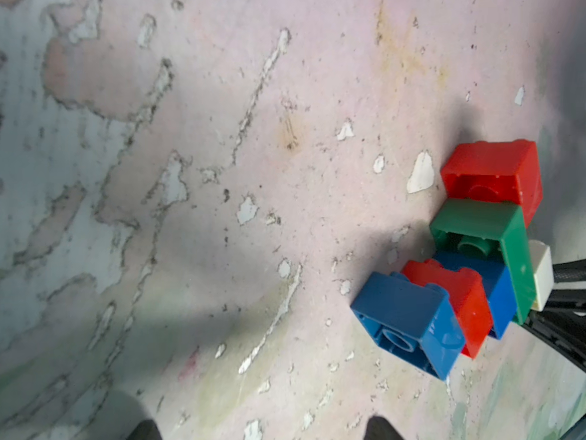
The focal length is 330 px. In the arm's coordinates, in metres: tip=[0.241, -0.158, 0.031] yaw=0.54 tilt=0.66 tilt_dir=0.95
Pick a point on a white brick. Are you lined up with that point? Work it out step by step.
White brick: pixel (540, 274)
Where the gripper would land if lowered vertically: (228, 384)
Gap right in the image ≈ 0.153 m
Gap up in the image ≈ 0.014 m
Image right, in the arm's axes = (cos(yaw), sin(yaw)) = (cos(0.54), sin(0.54)) = (0.858, 0.514)
Image up, in the arm's axes = (-sin(yaw), cos(yaw)) = (-0.514, 0.858)
Move = gap right · image right + gap up · image up = 0.153 · (0.858, 0.514) + 0.014 · (-0.514, 0.858) = (0.124, 0.091) m
Target = tip + move = (0.241, -0.158) + (0.124, 0.091) = (0.365, -0.067) m
Length of the move = √(0.124² + 0.091²) = 0.154 m
Lined up (within 0.02 m)? 0.154 ≥ 0.02, so no
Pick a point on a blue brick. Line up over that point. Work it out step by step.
Blue brick: pixel (405, 320)
Where the gripper would land if lowered vertically: (228, 384)
Gap right in the image ≈ 0.063 m
Gap up in the image ≈ 0.011 m
Image right, in the arm's axes = (cos(yaw), sin(yaw)) = (cos(0.54), sin(0.54)) = (0.858, 0.514)
Image up, in the arm's axes = (-sin(yaw), cos(yaw)) = (-0.514, 0.858)
Move = gap right · image right + gap up · image up = 0.063 · (0.858, 0.514) + 0.011 · (-0.514, 0.858) = (0.048, 0.042) m
Target = tip + move = (0.241, -0.158) + (0.048, 0.042) = (0.289, -0.116) m
Length of the move = √(0.048² + 0.042²) = 0.064 m
Lined up already (within 0.02 m)? 0.064 ≥ 0.02, so no
